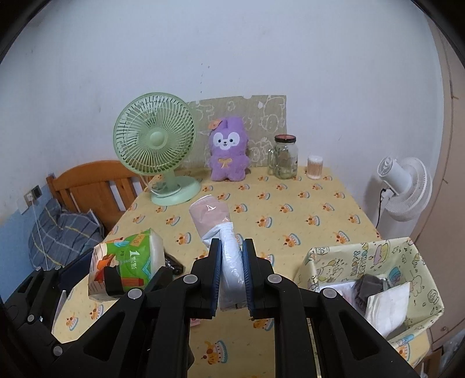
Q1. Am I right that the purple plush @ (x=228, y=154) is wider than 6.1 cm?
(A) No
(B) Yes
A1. B

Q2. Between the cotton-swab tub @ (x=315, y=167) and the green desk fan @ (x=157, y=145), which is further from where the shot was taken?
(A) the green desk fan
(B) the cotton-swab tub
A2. B

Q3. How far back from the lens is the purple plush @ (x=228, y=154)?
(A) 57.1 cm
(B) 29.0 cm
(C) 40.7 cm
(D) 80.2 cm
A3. A

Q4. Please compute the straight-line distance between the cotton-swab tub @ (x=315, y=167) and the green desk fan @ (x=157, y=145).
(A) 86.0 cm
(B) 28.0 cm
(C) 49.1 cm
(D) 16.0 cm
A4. C

